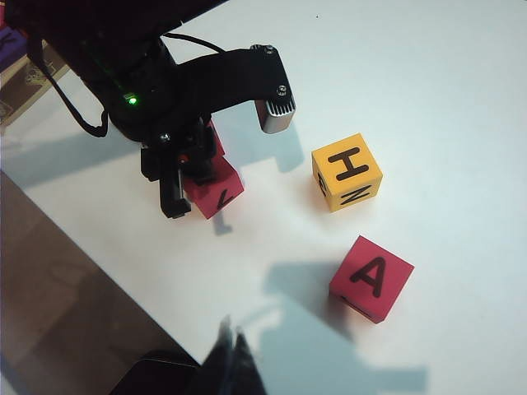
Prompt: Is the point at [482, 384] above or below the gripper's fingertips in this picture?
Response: below

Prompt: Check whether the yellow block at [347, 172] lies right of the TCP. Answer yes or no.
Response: yes

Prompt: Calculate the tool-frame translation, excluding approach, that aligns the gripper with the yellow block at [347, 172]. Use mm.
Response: 77 mm to the right, then 80 mm down

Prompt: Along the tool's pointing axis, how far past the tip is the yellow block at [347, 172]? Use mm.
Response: approx. 246 mm

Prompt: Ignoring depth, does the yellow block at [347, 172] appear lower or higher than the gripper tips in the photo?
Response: higher

